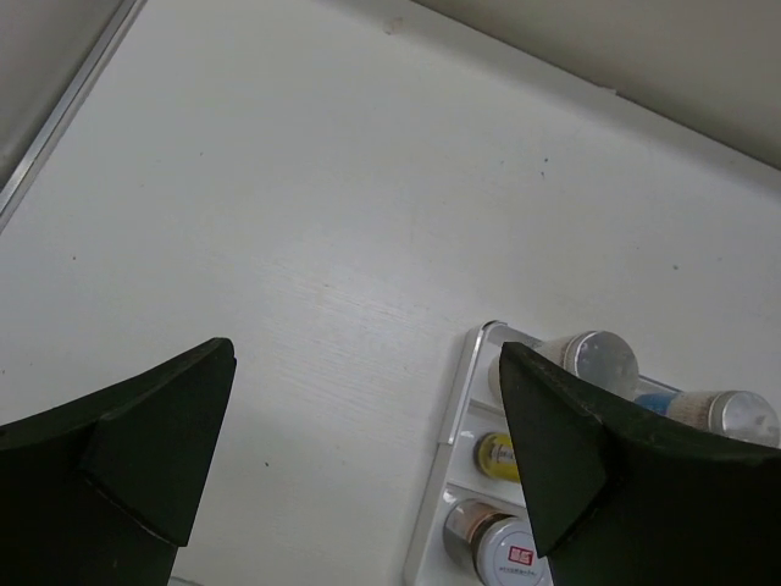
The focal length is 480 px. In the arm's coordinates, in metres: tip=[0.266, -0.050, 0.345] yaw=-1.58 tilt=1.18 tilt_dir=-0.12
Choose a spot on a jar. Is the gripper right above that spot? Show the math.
Jar: at (489, 542)
Going straight down, the gripper lands at: (290, 409)
Error right in the image ≈ 0.152 m
Error up in the image ≈ -0.106 m
Image right, in the arm's axes = (cos(yaw), sin(yaw)) = (cos(-1.58), sin(-1.58)) = (-0.009, -1.000)
Image up, in the arm's axes = (-sin(yaw), cos(yaw)) = (1.000, -0.009)
Move = error right × image right + error up × image up = 0.152 × (-0.009, -1.000) + (-0.106) × (1.000, -0.009) = (-0.107, -0.151) m
Target = tip + move = (0.266, -0.050) + (-0.107, -0.151) = (0.159, -0.201) m
Length of the move = √((-0.107)² + (-0.151)²) = 0.185 m
Lined up (within 0.02 m)? 0.185 ≥ 0.02, so no
